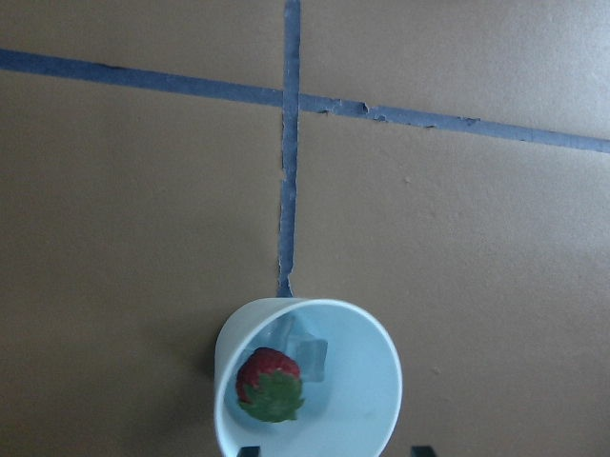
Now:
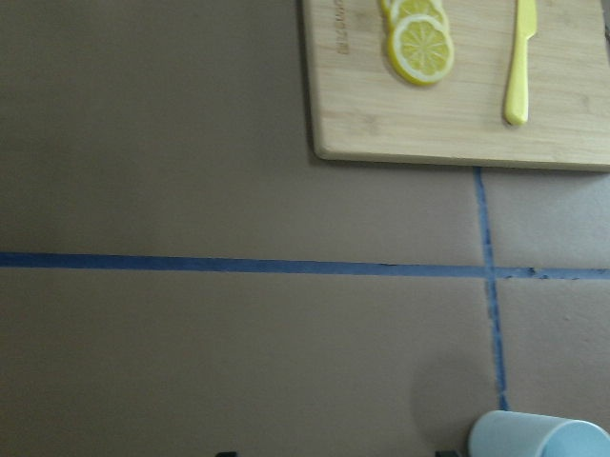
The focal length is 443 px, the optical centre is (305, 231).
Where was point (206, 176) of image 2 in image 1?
out of view
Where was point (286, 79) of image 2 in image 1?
out of view
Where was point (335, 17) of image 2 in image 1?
out of view
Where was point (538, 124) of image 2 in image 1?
out of view
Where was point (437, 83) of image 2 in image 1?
out of view
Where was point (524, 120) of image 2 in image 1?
out of view
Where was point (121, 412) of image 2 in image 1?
out of view
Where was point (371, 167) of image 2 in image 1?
out of view
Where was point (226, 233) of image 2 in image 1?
out of view
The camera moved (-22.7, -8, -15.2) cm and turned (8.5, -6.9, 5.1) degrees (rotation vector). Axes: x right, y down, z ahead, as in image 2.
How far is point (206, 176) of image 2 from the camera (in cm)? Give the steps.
In image 1: out of view, so can't triangulate
Depth by eye ≈ 36.5 cm
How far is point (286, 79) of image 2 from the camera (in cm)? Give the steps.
In image 1: out of view, so can't triangulate
Depth by eye ≈ 39.7 cm
